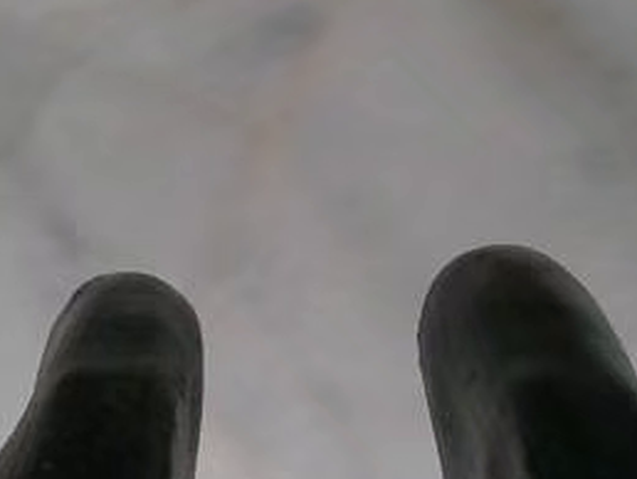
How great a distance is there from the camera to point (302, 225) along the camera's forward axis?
0.676 metres

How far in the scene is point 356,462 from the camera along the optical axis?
0.662m

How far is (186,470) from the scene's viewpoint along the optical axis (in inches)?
2.94

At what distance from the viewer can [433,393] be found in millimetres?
100

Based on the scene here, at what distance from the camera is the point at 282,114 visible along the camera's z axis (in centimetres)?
69.0

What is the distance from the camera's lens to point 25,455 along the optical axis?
6.5 cm

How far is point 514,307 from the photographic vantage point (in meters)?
0.090

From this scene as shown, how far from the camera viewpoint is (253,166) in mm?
688

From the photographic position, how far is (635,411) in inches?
2.92
